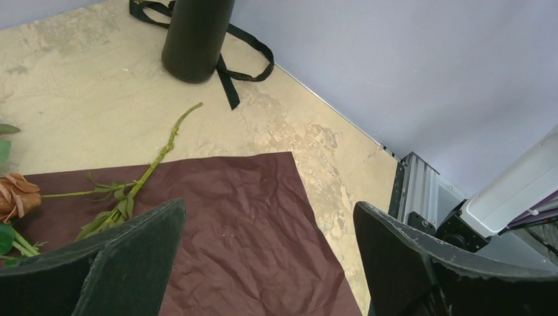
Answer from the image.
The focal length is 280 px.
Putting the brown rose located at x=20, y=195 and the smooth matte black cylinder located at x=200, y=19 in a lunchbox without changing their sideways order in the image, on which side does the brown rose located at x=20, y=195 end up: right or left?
left
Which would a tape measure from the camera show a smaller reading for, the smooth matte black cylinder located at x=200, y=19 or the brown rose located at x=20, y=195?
the brown rose
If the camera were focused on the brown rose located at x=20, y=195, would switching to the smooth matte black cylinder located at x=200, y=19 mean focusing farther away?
yes
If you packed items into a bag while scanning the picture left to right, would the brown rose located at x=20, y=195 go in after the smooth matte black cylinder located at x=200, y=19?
no
